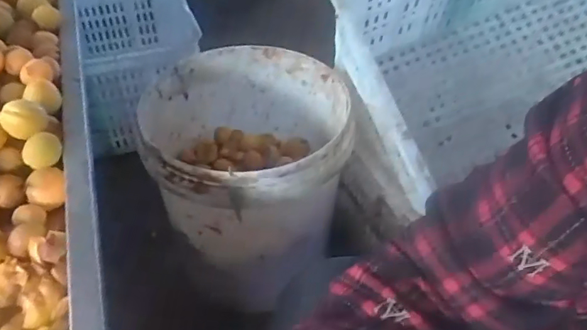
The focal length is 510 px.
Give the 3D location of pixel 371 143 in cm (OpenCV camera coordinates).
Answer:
(13.0, -3.5, 84.1)

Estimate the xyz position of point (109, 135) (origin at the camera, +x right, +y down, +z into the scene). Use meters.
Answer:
(-0.417, -0.068, 1.148)

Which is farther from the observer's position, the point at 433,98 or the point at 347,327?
the point at 433,98

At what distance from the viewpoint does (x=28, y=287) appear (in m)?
0.459

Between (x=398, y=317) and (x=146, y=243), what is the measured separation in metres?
0.779

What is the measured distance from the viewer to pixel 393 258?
34.8cm

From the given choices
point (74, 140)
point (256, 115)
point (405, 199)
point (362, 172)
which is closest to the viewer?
point (74, 140)

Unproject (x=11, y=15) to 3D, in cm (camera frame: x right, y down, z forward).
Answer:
(-39.3, -20.9, 70.5)

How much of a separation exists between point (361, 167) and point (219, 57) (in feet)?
0.986

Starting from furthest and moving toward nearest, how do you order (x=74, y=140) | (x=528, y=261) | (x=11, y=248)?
(x=74, y=140)
(x=11, y=248)
(x=528, y=261)

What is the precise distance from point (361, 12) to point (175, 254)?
0.592m

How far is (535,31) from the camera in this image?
951 mm

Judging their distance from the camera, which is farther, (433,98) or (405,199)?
(433,98)

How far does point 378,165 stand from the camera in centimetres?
82.0

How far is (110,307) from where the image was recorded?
0.841 meters

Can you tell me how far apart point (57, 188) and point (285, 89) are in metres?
0.456

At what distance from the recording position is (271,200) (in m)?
0.678

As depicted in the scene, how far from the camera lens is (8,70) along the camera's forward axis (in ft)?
2.100

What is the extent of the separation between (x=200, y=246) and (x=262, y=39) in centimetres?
141.3

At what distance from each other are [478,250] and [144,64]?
2.931 ft

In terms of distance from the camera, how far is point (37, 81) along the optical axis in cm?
59.4

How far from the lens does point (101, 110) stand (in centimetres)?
109.9

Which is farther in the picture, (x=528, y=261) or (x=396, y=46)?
(x=396, y=46)
